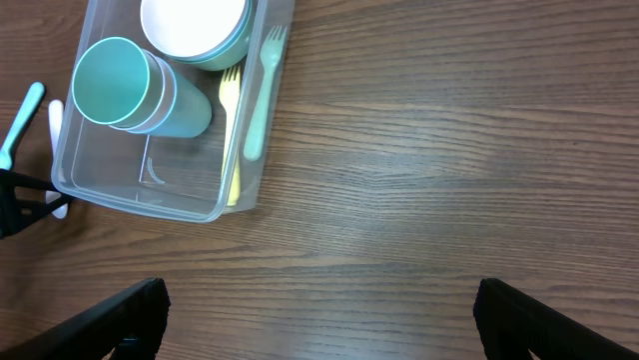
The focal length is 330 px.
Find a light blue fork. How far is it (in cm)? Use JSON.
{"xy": [272, 51], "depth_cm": 31.4}
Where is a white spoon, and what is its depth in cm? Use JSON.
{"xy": [56, 106], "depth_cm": 43.4}
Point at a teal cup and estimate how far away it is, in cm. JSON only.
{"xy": [116, 81], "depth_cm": 30.6}
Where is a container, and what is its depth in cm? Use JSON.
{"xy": [147, 175], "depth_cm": 39.7}
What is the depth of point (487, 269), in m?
0.306
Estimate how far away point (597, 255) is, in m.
0.287
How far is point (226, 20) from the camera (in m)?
0.320
